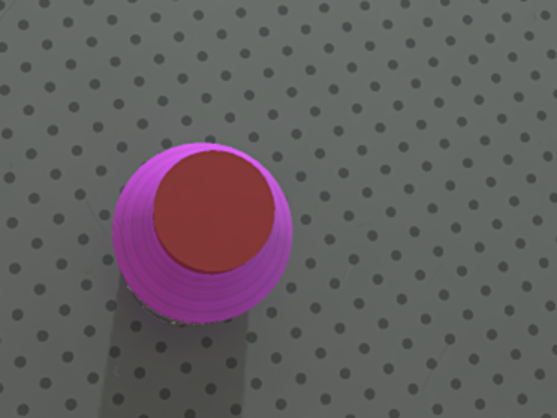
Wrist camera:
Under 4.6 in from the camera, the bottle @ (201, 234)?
No

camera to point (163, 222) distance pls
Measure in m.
About 0.218 m

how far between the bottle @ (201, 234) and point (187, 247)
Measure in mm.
About 5 mm

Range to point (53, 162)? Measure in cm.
About 37.1 cm

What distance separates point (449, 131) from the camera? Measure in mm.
About 398 mm

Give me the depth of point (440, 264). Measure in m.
About 0.389 m

